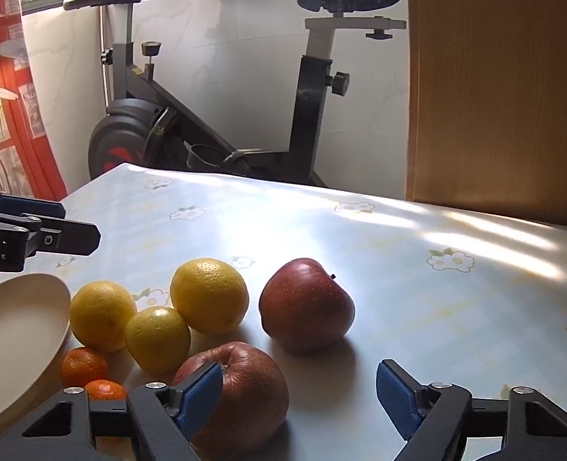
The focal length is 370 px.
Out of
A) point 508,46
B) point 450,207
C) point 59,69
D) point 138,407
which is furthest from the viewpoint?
point 59,69

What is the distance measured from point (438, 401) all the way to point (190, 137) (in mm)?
1004

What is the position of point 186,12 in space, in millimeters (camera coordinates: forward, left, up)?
(1088, 330, 749)

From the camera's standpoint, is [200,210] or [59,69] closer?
[200,210]

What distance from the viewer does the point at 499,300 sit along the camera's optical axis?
27.1cm

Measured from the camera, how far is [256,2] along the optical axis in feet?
3.252

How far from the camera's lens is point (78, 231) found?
0.197m

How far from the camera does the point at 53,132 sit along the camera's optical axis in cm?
112.2

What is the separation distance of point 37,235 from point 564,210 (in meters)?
0.532

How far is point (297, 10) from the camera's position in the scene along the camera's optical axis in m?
0.961

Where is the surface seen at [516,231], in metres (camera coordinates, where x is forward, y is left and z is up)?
(0.357, -0.255, 0.006)

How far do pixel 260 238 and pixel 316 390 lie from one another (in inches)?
7.77

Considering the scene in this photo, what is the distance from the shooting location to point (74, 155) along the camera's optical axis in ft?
4.000

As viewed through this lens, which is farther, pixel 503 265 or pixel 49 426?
pixel 503 265

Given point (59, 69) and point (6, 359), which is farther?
point (59, 69)

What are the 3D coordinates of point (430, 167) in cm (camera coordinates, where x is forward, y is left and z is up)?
(44.6, -18.4, 8.4)

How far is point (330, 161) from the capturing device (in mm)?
1175

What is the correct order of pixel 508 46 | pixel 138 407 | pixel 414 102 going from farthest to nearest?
pixel 414 102
pixel 508 46
pixel 138 407

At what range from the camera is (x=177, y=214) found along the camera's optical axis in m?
0.464

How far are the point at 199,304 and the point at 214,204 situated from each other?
242mm

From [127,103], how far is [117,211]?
0.658m

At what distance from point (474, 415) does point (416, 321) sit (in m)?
0.195

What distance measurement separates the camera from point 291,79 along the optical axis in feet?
3.568
